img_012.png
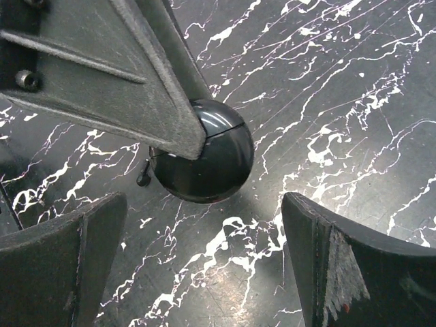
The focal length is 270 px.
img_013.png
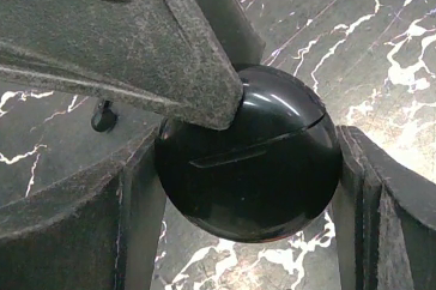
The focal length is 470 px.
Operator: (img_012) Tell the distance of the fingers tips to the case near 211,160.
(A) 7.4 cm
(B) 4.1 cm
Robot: (B)
